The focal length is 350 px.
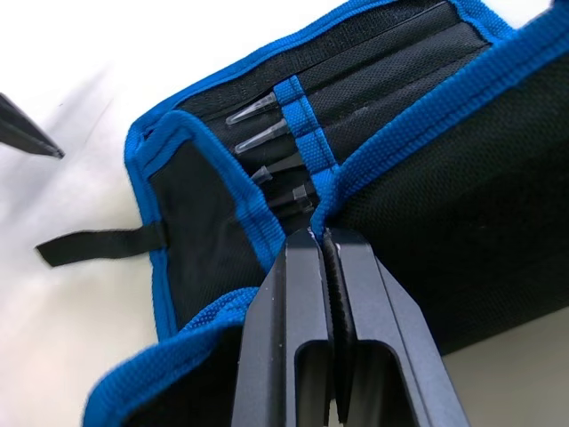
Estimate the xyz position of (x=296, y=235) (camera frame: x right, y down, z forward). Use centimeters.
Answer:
(0.3, 0.6, 8.4)

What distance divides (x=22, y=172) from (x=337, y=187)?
9.49 inches

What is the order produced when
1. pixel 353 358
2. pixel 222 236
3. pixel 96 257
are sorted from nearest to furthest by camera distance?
pixel 353 358 < pixel 222 236 < pixel 96 257

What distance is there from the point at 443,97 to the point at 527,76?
17 millimetres

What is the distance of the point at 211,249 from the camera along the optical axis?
0.140m

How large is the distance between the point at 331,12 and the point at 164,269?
5.49 inches

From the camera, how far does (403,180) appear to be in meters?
0.090

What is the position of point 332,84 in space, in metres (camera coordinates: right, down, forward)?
(0.020, -0.054, 0.146)

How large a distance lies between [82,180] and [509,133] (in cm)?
21.7

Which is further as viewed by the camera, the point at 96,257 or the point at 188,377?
the point at 96,257

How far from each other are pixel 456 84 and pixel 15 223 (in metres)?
0.255

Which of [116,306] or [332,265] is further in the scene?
[116,306]

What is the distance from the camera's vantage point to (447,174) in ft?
0.281

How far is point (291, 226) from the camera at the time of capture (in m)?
0.130

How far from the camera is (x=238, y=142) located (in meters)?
0.152

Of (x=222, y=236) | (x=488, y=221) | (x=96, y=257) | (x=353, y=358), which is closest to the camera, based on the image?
(x=353, y=358)

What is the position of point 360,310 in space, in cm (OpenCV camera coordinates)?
(1.3, 1.8, 6.2)

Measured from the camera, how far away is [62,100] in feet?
0.810

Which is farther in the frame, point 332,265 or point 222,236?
point 222,236

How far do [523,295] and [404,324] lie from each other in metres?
0.051

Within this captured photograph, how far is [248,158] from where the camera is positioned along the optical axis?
14.7 cm

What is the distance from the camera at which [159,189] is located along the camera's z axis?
16.5 centimetres

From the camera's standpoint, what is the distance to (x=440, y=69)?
13.1cm
